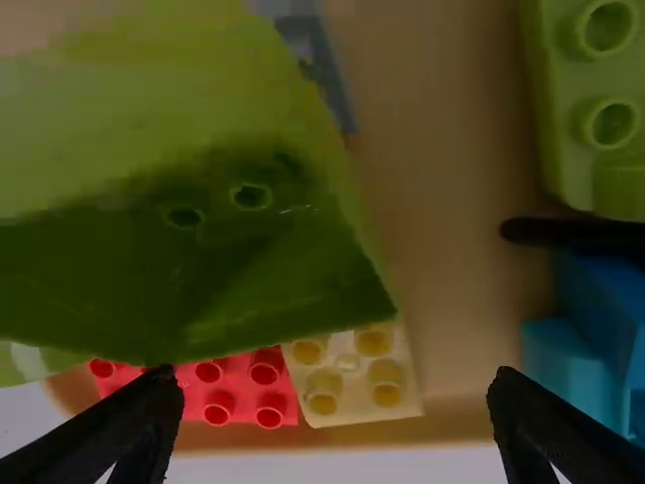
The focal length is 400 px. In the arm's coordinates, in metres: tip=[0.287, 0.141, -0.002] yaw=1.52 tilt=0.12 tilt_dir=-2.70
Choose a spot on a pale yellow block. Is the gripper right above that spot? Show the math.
Pale yellow block: at (352, 376)
Going straight down, the gripper lands at: (334, 365)
Offset right in the image ≈ 0.004 m
Offset up in the image ≈ -0.003 m
Image right, in the arm's axes = (cos(yaw), sin(yaw)) = (cos(1.52), sin(1.52)) = (0.051, 0.999)
Image up, in the arm's axes = (-sin(yaw), cos(yaw)) = (-0.999, 0.051)
Move = offset right * image right + offset up * image up = 0.004 * (0.051, 0.999) + (-0.003) * (-0.999, 0.051) = (0.003, 0.004) m
Goal = tip + move = (0.287, 0.141) + (0.003, 0.004) = (0.290, 0.145) m
Length of the move = sqrt(0.003^2 + 0.004^2) = 0.005 m
Lined up (within 0.02 m)? 0.005 < 0.02, so yes
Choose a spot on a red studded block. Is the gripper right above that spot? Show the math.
Red studded block: at (234, 383)
Going straight down, the gripper lands at: (334, 365)
Offset right in the image ≈ -0.030 m
Offset up in the image ≈ -0.013 m
Image right, in the arm's axes = (cos(yaw), sin(yaw)) = (cos(1.52), sin(1.52)) = (0.051, 0.999)
Image up, in the arm's axes = (-sin(yaw), cos(yaw)) = (-0.999, 0.051)
Move = offset right * image right + offset up * image up = -0.030 * (0.051, 0.999) + (-0.013) * (-0.999, 0.051) = (0.011, -0.031) m
Goal = tip + move = (0.287, 0.141) + (0.011, -0.031) = (0.298, 0.110) m
Length of the move = sqrt(0.011^2 + (-0.031)^2) = 0.033 m
Lined up (within 0.02 m)? 0.033 >= 0.02, so no
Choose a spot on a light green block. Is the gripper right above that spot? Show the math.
Light green block: at (590, 101)
Going straight down, the gripper lands at: (334, 365)
Offset right in the image ≈ 0.047 m
Offset up in the image ≈ 0.065 m
Image right, in the arm's axes = (cos(yaw), sin(yaw)) = (cos(1.52), sin(1.52)) = (0.051, 0.999)
Image up, in the arm's axes = (-sin(yaw), cos(yaw)) = (-0.999, 0.051)
Move = offset right * image right + offset up * image up = 0.047 * (0.051, 0.999) + 0.065 * (-0.999, 0.051) = (-0.063, 0.050) m
Goal = tip + move = (0.287, 0.141) + (-0.063, 0.050) = (0.224, 0.191) m
Length of the move = sqrt((-0.063)^2 + 0.050^2) = 0.080 m
Lined up (within 0.02 m)? 0.080 >= 0.02, so no
